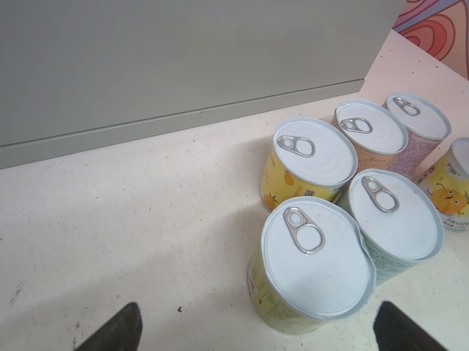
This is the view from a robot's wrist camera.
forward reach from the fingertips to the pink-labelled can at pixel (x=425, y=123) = 199 millimetres
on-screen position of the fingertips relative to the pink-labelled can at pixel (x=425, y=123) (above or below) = below
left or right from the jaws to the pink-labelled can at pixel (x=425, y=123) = right
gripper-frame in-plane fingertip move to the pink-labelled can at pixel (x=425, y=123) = right by 189 millimetres and up by 23 millimetres
